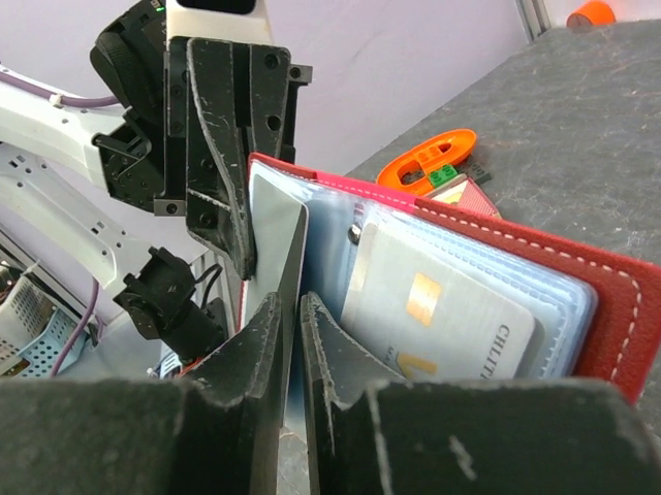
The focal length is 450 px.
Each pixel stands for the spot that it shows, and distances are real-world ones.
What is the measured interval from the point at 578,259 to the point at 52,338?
0.87m

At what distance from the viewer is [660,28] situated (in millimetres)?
608

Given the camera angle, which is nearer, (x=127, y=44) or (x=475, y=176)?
(x=127, y=44)

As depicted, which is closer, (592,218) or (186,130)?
(186,130)

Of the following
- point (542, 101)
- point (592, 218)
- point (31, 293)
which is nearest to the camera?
point (592, 218)

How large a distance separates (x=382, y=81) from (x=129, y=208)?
516 millimetres

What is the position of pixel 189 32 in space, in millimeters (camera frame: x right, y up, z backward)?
(-73, 112, -226)

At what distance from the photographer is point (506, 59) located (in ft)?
2.89

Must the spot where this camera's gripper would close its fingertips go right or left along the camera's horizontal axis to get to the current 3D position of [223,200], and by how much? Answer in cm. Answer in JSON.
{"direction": "left", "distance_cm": 4.0}

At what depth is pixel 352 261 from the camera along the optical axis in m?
0.14

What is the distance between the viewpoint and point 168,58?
0.22 m

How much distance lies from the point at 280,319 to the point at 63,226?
17.23 inches

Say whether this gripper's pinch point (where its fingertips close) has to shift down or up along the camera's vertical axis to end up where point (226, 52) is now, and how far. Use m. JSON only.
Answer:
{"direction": "up", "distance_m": 0.114}

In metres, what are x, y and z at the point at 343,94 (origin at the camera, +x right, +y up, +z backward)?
(0.022, 0.278, -0.813)

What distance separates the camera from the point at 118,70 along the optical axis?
0.931 feet

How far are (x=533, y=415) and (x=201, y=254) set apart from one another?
87.0cm

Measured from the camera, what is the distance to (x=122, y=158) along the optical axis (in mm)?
334

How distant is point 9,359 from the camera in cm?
73.7

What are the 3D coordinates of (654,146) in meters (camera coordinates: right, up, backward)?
(0.308, 0.096, -0.449)

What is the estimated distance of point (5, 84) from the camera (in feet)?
1.21

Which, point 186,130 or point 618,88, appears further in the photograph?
point 618,88

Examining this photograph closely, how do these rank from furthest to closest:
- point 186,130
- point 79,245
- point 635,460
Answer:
point 79,245 > point 186,130 > point 635,460

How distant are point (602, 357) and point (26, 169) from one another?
20.50 inches

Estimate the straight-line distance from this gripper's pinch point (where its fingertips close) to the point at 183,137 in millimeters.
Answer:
130

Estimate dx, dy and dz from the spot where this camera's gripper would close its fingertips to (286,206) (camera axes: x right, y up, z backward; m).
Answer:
(-0.002, 0.031, -0.005)

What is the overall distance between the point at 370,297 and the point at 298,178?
1.97 inches

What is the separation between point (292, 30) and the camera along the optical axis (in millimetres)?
746
